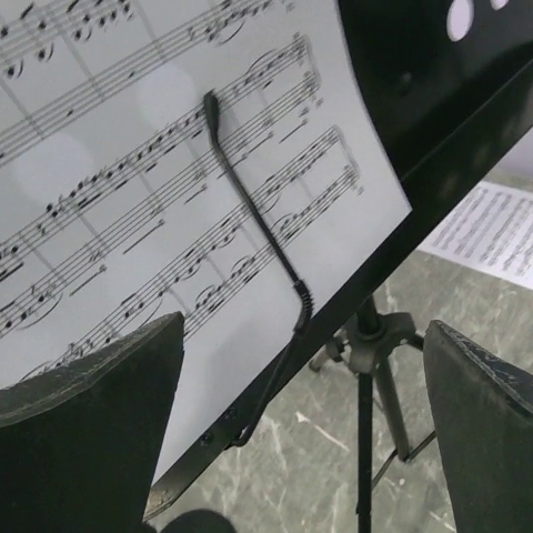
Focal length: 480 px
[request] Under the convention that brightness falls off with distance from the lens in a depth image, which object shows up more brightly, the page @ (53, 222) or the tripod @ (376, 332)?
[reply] the page
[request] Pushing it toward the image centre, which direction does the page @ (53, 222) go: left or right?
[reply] right
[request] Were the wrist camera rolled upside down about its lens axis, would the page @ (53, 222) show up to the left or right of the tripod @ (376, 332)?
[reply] right
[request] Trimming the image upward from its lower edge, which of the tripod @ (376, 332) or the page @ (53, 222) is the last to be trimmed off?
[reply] the page
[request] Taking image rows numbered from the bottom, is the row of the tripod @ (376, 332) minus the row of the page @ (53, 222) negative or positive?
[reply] negative
